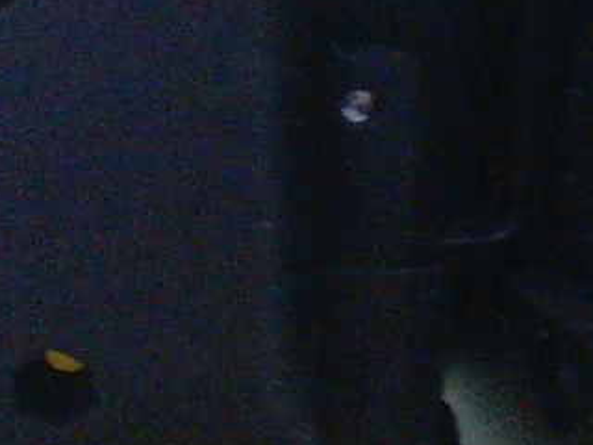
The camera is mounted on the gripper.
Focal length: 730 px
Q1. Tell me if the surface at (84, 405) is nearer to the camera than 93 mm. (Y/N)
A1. Y

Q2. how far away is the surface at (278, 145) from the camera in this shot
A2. About 44 mm.

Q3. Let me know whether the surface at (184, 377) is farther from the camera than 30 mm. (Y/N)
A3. Y

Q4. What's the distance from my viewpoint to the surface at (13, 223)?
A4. The camera is 44 mm from the surface at (13, 223).

